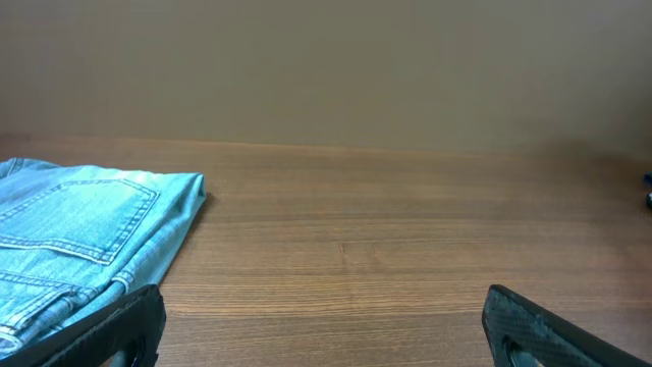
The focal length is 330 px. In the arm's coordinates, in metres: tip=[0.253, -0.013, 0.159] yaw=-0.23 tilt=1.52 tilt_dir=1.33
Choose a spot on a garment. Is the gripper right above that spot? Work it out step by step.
Garment: pixel (96, 220)
Where the gripper would land: below the picture
Gap right in the picture ≈ -0.218 m
Gap up in the picture ≈ 0.203 m
Picture right, in the arm's axes = (cos(yaw), sin(yaw)) = (cos(-0.23), sin(-0.23)) = (0.974, -0.228)
Picture up, in the arm's axes = (-sin(yaw), cos(yaw)) = (0.228, 0.974)
Move = gap right · picture right + gap up · picture up = -0.218 · (0.974, -0.228) + 0.203 · (0.228, 0.974) = (-0.166, 0.247) m
Goal = tip + move = (0.253, -0.013) + (-0.166, 0.247) = (0.087, 0.234) m
Length of the move = √((-0.166)² + 0.247²) = 0.298 m
Lined up (within 0.02 m)? 0.298 ≥ 0.02, so no
